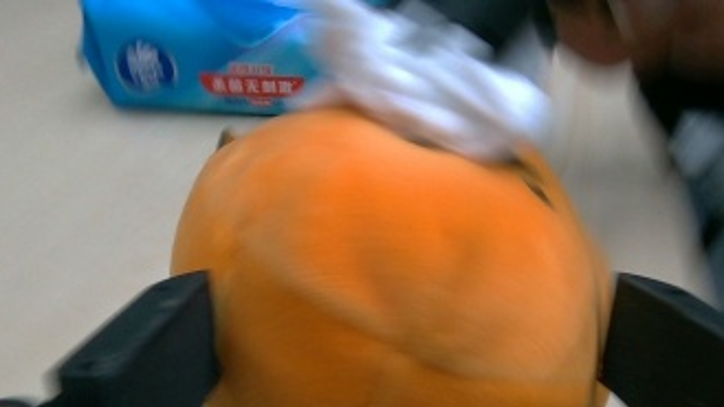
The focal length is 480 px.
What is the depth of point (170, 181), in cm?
25.4
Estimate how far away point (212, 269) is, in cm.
8.6
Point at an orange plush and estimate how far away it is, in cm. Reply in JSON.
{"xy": [410, 278], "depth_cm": 8.2}
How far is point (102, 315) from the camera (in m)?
0.195
